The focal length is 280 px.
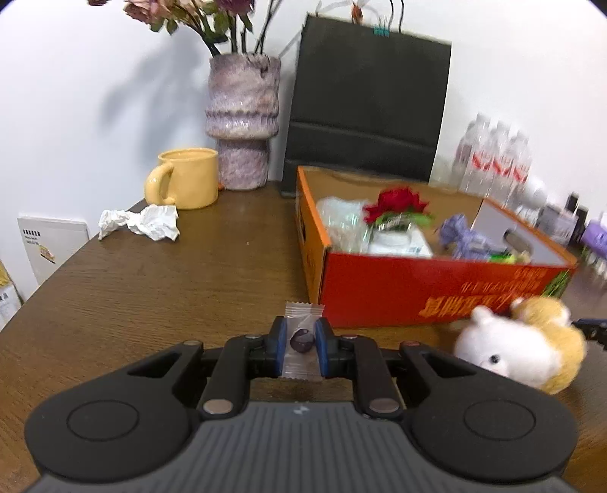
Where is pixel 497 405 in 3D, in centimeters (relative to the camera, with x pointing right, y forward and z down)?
(4.8, 5.0, 3.7)

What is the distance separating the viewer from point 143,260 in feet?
0.87

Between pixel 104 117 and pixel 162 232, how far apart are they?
48.7 cm

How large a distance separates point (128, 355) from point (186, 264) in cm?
12.2

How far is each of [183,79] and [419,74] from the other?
1.510ft

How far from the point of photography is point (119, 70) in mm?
450

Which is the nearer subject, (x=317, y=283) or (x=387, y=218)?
(x=317, y=283)

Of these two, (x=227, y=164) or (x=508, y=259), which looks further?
(x=227, y=164)

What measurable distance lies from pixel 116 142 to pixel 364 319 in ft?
2.20

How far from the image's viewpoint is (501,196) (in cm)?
52.8

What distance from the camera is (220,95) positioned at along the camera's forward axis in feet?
1.28

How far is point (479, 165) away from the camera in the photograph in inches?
19.16

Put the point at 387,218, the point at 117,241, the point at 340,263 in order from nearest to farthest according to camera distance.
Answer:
the point at 340,263
the point at 387,218
the point at 117,241

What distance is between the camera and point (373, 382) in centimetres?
7.0

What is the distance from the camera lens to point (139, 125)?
0.52 metres

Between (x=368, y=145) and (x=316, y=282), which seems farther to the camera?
(x=368, y=145)

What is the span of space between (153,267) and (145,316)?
73 mm

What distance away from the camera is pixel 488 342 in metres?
0.15

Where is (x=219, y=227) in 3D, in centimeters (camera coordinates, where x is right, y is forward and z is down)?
(-10.4, 35.0, -3.4)

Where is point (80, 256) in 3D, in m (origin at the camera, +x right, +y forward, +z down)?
(-0.257, 0.255, 0.002)

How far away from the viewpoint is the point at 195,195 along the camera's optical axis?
1.267ft

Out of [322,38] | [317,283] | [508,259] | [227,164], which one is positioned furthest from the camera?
[227,164]

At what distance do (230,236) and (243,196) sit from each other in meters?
0.15
